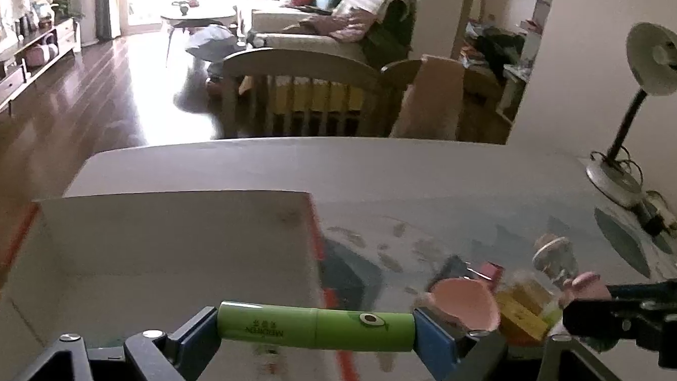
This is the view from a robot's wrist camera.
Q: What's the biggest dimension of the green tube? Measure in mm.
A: 79
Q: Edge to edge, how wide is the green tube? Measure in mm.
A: 16
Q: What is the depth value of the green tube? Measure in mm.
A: 148
